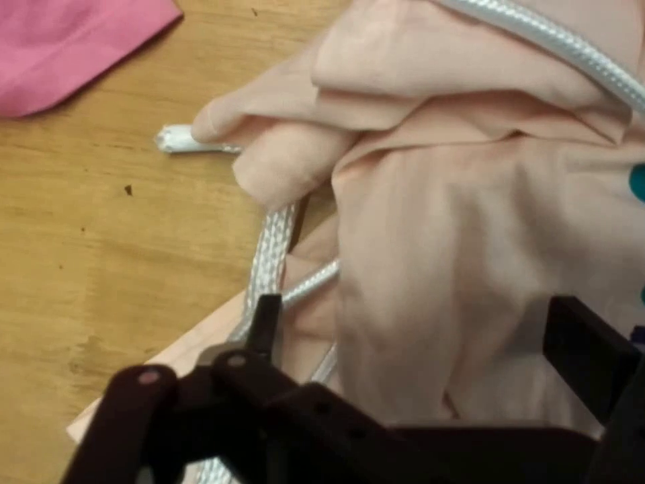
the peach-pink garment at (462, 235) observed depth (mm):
165
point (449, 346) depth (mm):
169
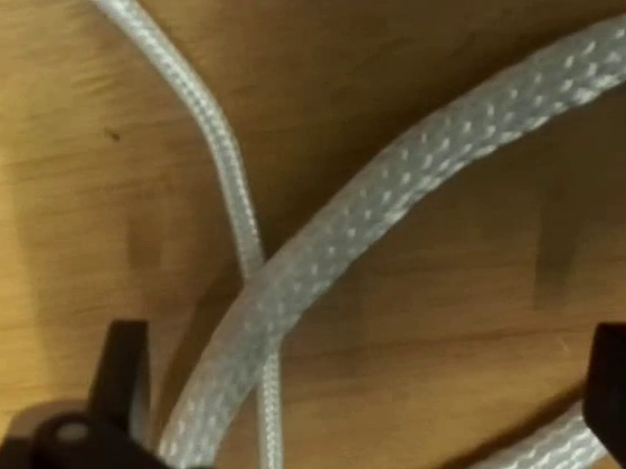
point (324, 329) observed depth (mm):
199
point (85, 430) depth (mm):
111
